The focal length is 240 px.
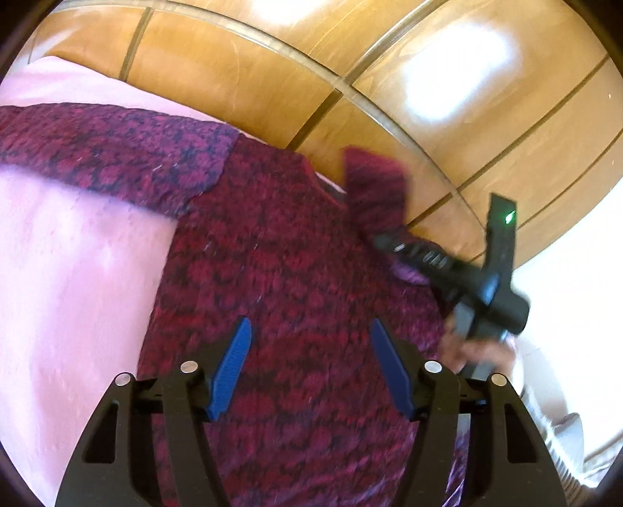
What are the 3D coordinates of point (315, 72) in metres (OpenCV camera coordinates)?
(0.006, -0.307, 0.307)

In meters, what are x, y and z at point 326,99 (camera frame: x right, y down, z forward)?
(0.024, -0.274, 0.346)

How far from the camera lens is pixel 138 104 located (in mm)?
252

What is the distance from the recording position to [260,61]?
0.285 meters

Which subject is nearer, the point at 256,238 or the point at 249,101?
the point at 256,238

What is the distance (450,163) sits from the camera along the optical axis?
434mm

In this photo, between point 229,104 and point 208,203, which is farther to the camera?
point 229,104

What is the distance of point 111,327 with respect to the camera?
0.113 m

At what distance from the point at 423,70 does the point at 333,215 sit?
0.325 metres

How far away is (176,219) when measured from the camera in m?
0.180

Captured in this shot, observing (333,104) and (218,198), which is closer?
(218,198)

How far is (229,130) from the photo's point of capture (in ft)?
0.836

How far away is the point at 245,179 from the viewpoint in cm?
24.3

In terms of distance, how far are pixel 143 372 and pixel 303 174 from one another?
293 millimetres

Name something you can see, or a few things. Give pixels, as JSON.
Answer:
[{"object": "pink bedcover", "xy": [70, 281]}, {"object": "sweater", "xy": [280, 273]}]

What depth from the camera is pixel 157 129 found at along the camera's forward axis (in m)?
0.188

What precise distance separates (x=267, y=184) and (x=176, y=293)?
16.3 cm

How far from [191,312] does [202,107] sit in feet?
1.230
